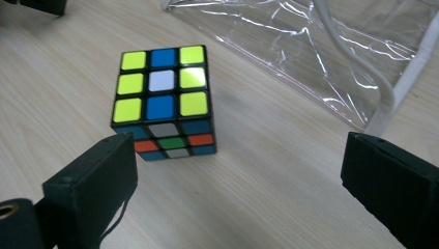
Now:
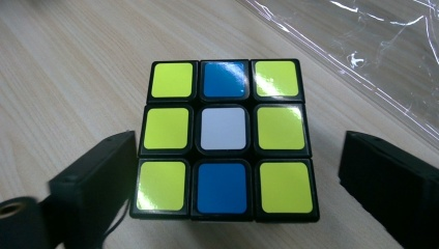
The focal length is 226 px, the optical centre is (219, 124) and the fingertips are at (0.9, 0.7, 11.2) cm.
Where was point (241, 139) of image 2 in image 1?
[171, 85]
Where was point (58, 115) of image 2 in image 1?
[57, 107]
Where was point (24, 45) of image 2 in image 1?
[28, 62]
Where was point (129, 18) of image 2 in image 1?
[108, 39]
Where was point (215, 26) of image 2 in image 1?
[171, 41]
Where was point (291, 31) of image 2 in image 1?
[225, 41]
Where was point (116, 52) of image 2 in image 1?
[99, 62]
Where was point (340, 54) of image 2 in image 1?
[261, 54]
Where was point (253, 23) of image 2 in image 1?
[197, 37]
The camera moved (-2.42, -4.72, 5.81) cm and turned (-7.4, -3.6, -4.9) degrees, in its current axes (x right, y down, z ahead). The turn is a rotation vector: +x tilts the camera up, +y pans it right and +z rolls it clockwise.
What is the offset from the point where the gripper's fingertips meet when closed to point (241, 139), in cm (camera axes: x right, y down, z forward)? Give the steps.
Match in image 1: (171, 85)
Lens distortion: small
With the camera's turn undone = (171, 85) rotated by (7.4, 3.6, 4.9) degrees = (189, 51)
Shift in y = 51 - 139 = -88 px
Pixels from centre = 51 - 124 = -73 px
Depth = (focal length * move down - pixels from centre * move ahead) / shift = (226 * (-4.72) - (-73) * 5.81) / (-88) = (-1066.72 - (-424.13)) / (-88) = -642.59 / (-88) = 7.3 cm
Right of the camera = (x - centre x) * depth / focal length = (241 - 219) * 7.3 / 226 = 0.7 cm
Down from the camera = (y - centre y) * depth / focal length = (139 - 124) * 7.3 / 226 = 0.5 cm
Offset = (right, down, depth) - fingertips = (0.7, 0.5, 7.3) - (0.9, 0.7, 11.2) = (-0.2, -0.2, -3.9) cm
Would the fingertips close on that exact spot? maybe
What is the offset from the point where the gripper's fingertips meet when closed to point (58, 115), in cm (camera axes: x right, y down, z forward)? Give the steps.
Match in image 1: (57, 107)
Lens distortion: small
With the camera's turn undone = (57, 107) rotated by (7.4, 3.6, 4.9) degrees = (78, 66)
Shift in y = 66 - 115 = -49 px
Pixels from centre = 66 - 124 = -58 px
Depth = (focal length * move down - pixels from centre * move ahead) / shift = (226 * (-4.72) - (-58) * 5.81) / (-49) = (-1066.72 - (-336.98)) / (-49) = -729.74 / (-49) = 14.9 cm
Right of the camera = (x - centre x) * depth / focal length = (58 - 219) * 14.9 / 226 = -10.6 cm
Down from the camera = (y - centre y) * depth / focal length = (115 - 124) * 14.9 / 226 = -0.6 cm
Offset = (right, down, depth) - fingertips = (-10.6, -0.6, 14.9) - (0.9, 0.7, 11.2) = (-11.5, -1.3, 3.7) cm
Would the fingertips close on that exact spot? no
